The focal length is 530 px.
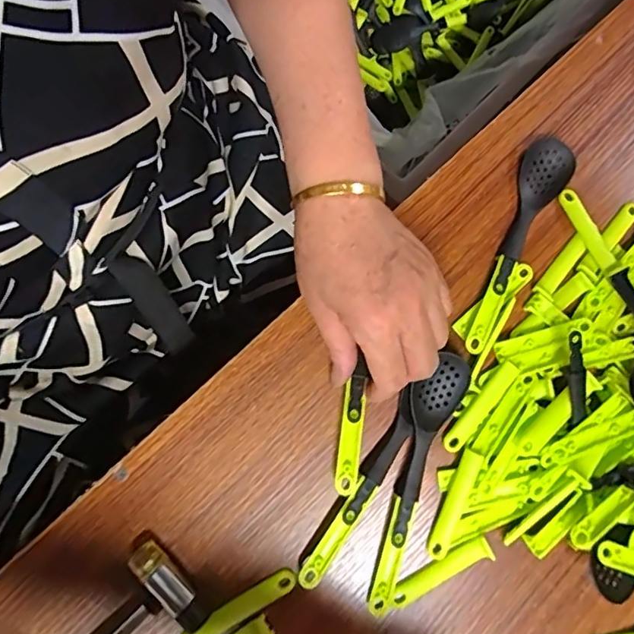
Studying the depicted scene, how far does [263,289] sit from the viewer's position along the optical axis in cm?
51.2

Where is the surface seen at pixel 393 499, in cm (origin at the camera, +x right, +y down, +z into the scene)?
(5.5, 12.4, 37.8)

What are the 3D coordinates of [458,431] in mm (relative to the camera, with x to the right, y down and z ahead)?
(103, 81, 380)

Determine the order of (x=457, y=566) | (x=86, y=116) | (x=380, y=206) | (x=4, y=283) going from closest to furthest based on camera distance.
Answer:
(x=86, y=116) → (x=4, y=283) → (x=380, y=206) → (x=457, y=566)

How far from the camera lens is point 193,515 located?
385 millimetres

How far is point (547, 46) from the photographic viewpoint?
2.021 feet

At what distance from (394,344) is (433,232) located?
11.7 cm

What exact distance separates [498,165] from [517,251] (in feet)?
0.238

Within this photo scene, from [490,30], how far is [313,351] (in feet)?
2.148

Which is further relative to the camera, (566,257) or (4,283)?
(566,257)

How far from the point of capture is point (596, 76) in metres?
0.399

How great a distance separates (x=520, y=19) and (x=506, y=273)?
0.624m

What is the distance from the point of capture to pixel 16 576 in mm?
387

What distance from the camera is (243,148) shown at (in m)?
0.470

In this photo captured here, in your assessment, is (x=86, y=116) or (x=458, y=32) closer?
(x=86, y=116)

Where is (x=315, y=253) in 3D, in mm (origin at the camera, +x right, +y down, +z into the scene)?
(0, -39, 322)

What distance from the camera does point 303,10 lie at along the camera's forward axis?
0.309m

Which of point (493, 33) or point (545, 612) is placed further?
point (493, 33)

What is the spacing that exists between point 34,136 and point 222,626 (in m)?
0.313

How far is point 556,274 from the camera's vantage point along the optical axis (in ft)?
1.291

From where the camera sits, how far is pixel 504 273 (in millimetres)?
379

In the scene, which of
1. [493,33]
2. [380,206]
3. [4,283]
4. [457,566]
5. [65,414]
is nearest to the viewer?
[4,283]

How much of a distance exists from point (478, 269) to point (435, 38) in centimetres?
55.6
